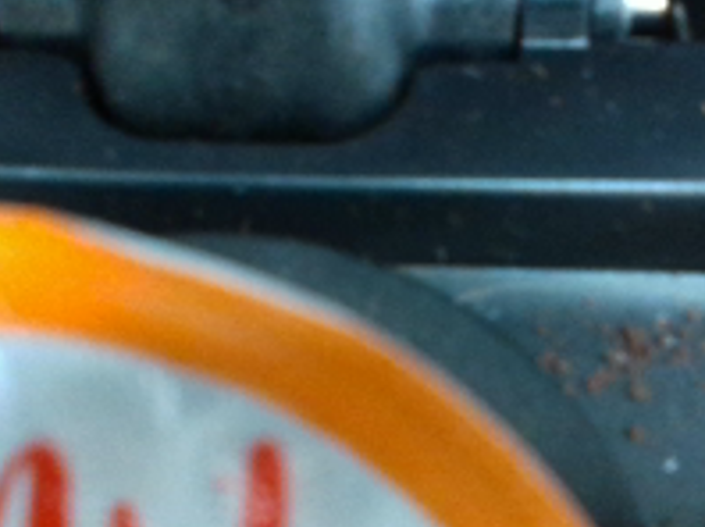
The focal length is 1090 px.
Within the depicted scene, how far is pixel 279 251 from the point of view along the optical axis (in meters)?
0.071

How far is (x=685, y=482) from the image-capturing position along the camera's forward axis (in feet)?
0.234

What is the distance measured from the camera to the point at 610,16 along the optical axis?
0.077m

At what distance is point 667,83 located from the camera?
0.074m

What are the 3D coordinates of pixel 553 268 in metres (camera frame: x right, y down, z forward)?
(0.014, 0.000, 0.078)

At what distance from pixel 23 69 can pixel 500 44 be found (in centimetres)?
3.4

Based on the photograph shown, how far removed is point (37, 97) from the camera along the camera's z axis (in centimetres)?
7.8

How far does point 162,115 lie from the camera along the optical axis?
0.075 m

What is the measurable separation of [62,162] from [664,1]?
0.146ft

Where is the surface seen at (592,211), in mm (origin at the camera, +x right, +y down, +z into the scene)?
(16, -3, 73)

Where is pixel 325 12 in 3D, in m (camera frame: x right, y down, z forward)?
(-0.002, -0.016, 0.072)

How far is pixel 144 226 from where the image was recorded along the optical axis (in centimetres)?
7.7

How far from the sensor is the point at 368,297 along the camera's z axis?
0.227ft

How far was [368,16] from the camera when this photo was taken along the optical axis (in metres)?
0.073

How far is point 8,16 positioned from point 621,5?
0.143 feet
